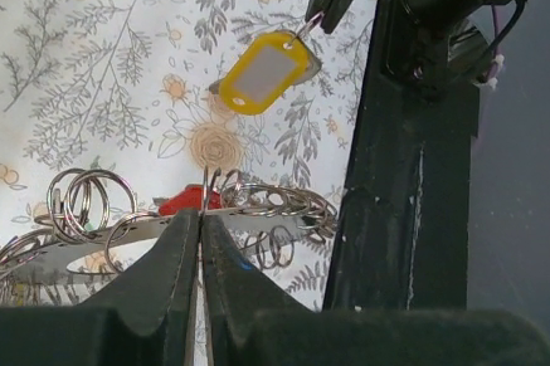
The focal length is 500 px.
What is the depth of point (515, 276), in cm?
42.0
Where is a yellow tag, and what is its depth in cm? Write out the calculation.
Location: (273, 62)
Endpoints: (243, 54), (284, 90)
Size in pixels = √((284 - 243)² + (90 - 54)²) = 55 px
True size ≈ 2.1 cm
Depth = focal length × true size / size in pixels = 500 × 2.1 / 55 = 19.1 cm
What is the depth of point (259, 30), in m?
0.418
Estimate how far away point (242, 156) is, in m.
0.364
